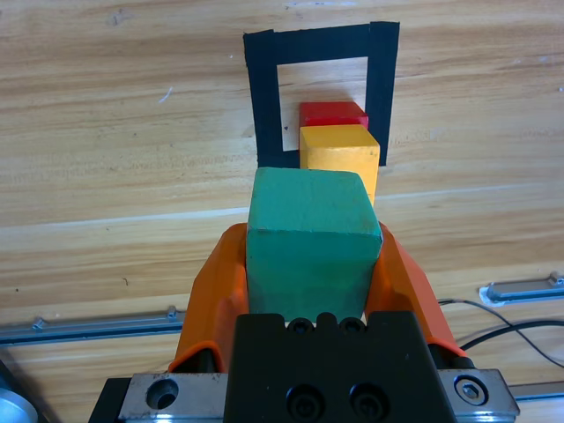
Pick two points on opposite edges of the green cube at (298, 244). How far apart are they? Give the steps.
True size ≈ 4.1 cm
Endpoints: (246, 242), (380, 249)
Size in pixels = √((380 - 246)² + (249 - 242)²) = 134 px
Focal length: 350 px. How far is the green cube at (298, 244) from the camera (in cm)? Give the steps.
Depth = focal length × true size / size in pixels = 350 × 4.1 / 134 = 10.7 cm
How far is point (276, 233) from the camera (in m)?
0.10
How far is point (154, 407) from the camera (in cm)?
7.3
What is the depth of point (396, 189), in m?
0.29
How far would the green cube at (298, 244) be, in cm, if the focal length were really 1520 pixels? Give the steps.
Depth = focal length × true size / size in pixels = 1520 × 4.1 / 134 = 46.5 cm
